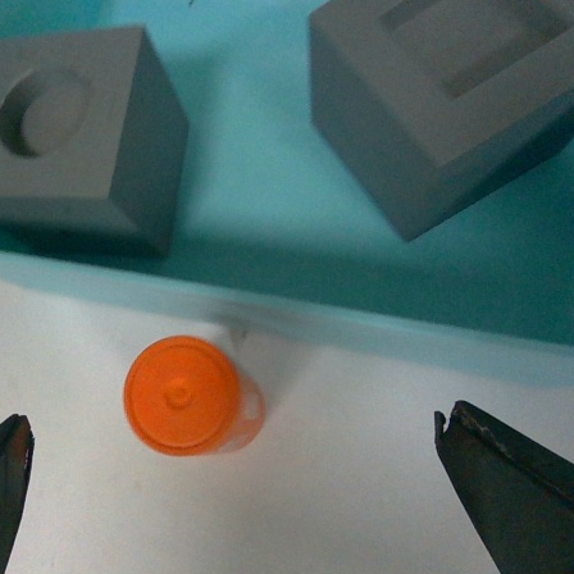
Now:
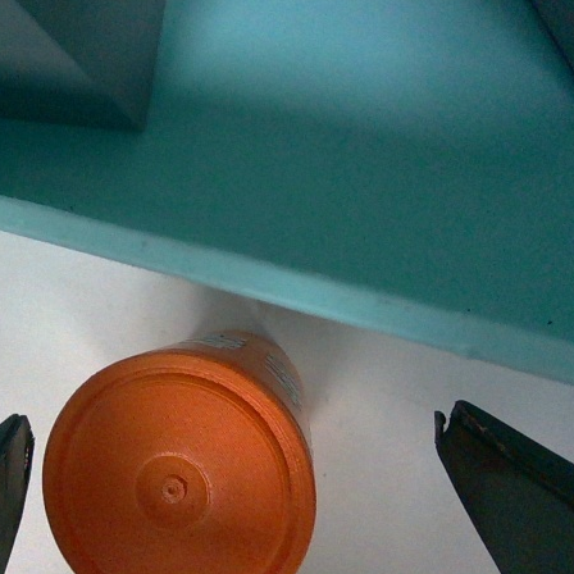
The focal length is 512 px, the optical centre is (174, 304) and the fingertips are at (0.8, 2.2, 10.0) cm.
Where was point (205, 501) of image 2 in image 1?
[193, 397]
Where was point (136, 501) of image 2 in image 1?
[162, 399]
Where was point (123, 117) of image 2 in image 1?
[156, 250]
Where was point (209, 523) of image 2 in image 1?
[194, 406]
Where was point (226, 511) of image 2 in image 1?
[202, 400]
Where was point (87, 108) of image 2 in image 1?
[136, 247]
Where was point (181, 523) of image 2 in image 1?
[181, 407]
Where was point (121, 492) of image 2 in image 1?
[156, 396]
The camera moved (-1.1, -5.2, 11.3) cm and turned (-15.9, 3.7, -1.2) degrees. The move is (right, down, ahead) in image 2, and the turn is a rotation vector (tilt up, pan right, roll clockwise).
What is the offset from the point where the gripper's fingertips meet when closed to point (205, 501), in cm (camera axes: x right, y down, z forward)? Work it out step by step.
Same point in image 1: (193, 397)
Lens distortion: small
Corrected for the turn = (193, 397) rotated by (15.9, -3.7, 1.2) degrees = (159, 254)
Parallax in y = 254 - 501 = -247 px
Pixels from centre = 254 - 304 = -50 px
Depth = (focal length * move down - pixels from centre * move ahead) / parallax = (512 * (-5.2) - (-50) * 11.3) / (-247) = (-2662.4 - (-565)) / (-247) = -2097.4 / (-247) = 8.5 cm
Right of the camera = (x - centre x) * depth / focal length = (205 - 174) * 8.5 / 512 = 0.5 cm
Down from the camera = (y - centre y) * depth / focal length = (501 - 304) * 8.5 / 512 = 3.3 cm
Offset = (right, down, depth) - fingertips = (0.5, 3.3, 8.5) - (0.8, 2.2, 10.0) = (-0.3, 1.1, -1.5) cm
Between the fingers? yes
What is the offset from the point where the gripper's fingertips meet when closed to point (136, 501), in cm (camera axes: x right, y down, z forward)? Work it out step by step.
Same point in image 1: (162, 399)
Lens distortion: small
Corrected for the turn = (162, 399) rotated by (15.9, -3.7, 1.2) degrees = (128, 255)
Parallax in y = 255 - 501 = -246 px
Pixels from centre = 255 - 304 = -49 px
Depth = (focal length * move down - pixels from centre * move ahead) / parallax = (512 * (-5.2) - (-49) * 11.3) / (-246) = (-2662.4 - (-553.7)) / (-246) = -2108.7 / (-246) = 8.6 cm
Right of the camera = (x - centre x) * depth / focal length = (136 - 174) * 8.6 / 512 = -0.6 cm
Down from the camera = (y - centre y) * depth / focal length = (501 - 304) * 8.6 / 512 = 3.3 cm
Offset = (right, down, depth) - fingertips = (-0.6, 3.3, 8.6) - (0.8, 2.2, 10.0) = (-1.4, 1.1, -1.4) cm
Between the fingers? yes
